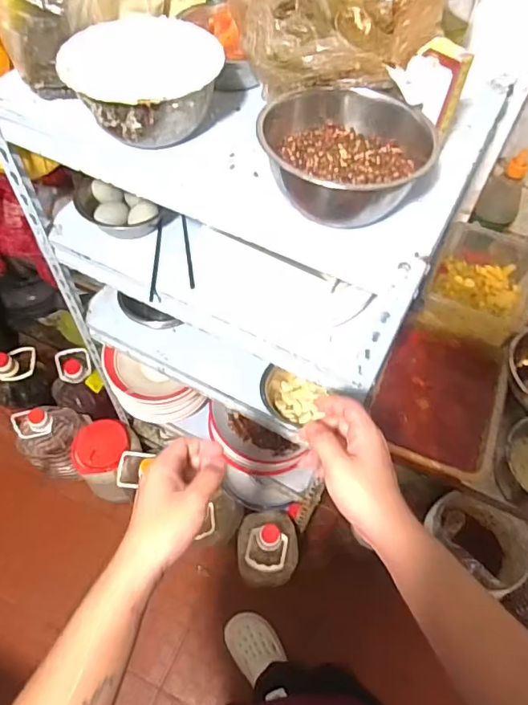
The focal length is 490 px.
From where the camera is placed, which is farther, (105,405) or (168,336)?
(105,405)

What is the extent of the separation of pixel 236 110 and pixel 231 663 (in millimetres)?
1347

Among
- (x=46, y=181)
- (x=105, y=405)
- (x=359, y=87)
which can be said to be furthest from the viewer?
(x=105, y=405)

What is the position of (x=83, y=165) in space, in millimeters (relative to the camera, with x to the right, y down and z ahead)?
(-224, -232, 611)

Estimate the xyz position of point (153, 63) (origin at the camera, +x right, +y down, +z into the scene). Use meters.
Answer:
(-0.115, -0.300, 0.512)

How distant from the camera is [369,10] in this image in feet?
1.867

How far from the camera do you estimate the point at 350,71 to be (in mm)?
501

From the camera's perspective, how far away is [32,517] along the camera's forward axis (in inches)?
62.10

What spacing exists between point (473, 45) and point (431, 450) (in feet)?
1.888

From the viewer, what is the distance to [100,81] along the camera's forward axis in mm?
492

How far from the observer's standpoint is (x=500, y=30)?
2.196 feet

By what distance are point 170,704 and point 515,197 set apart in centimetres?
142.2

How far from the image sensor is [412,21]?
528 mm

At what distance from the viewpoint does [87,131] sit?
61.0cm

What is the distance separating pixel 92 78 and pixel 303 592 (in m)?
1.297

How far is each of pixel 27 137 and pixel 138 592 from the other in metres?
0.557

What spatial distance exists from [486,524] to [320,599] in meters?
0.483

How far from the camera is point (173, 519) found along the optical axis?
441 millimetres

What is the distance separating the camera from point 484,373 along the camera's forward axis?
31.22 inches

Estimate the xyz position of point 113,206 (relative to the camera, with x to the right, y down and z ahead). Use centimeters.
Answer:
(-24.5, -23.7, 80.1)

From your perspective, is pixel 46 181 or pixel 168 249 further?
pixel 46 181

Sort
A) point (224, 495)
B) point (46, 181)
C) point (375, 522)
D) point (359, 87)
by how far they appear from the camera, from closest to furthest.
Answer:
1. point (375, 522)
2. point (359, 87)
3. point (46, 181)
4. point (224, 495)

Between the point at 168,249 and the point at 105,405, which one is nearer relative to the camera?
the point at 168,249
